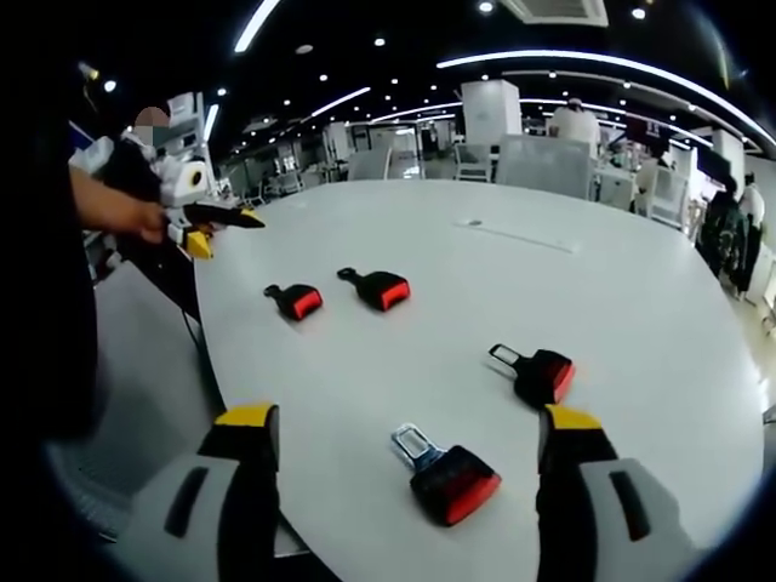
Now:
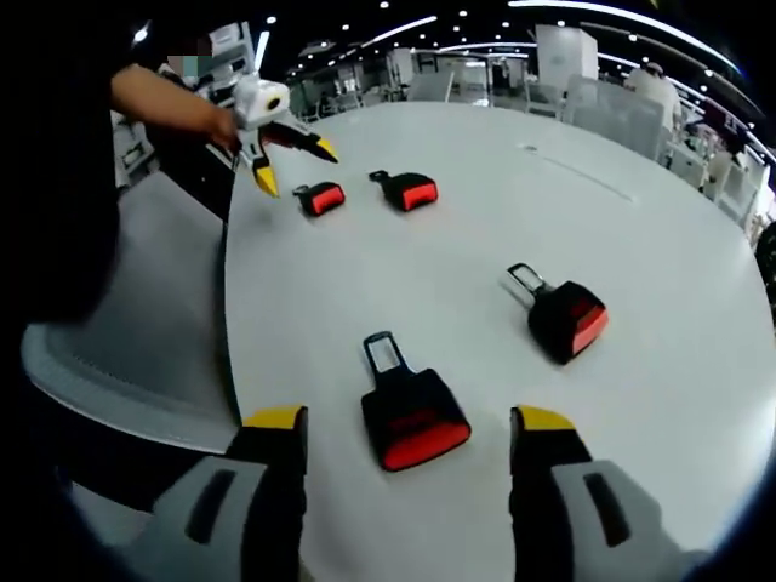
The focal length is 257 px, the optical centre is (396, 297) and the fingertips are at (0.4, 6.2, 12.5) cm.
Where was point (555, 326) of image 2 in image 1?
[537, 389]
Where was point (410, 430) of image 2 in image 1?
[460, 490]
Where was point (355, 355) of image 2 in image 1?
[387, 449]
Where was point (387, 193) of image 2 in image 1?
[360, 292]
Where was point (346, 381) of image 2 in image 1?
[385, 471]
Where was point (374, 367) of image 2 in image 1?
[409, 455]
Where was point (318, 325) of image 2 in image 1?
[338, 426]
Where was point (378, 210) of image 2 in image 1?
[356, 310]
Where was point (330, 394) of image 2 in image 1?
[375, 485]
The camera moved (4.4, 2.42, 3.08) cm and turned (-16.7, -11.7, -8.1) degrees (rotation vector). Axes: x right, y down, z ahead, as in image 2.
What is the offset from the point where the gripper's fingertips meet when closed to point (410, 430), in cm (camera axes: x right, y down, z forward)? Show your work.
Match in image 1: (460, 490)
Lens distortion: too large to triangulate
Depth by eye ≈ 10.7 cm
Right of the camera ≈ 0.6 cm
Down from the camera ≈ 6.2 cm
From the fingertips = (right, down, depth) − fingertips = (0.6, 6.2, 10.7) − (0.4, 6.2, 12.5) = (0.2, 0.0, -1.8) cm
Would the fingertips close on that exact spot? yes
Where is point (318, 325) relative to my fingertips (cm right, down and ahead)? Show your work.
Match in image 1: (338, 426)
Lens distortion: too large to triangulate
Depth by eye ≈ 19.9 cm
Right of the camera ≈ -6.3 cm
Down from the camera ≈ 2.3 cm
From the fingertips = (right, down, depth) − fingertips = (-6.3, 2.3, 19.9) − (0.4, 6.2, 12.5) = (-6.7, -3.9, 7.4) cm
Would the fingertips close on that exact spot? no
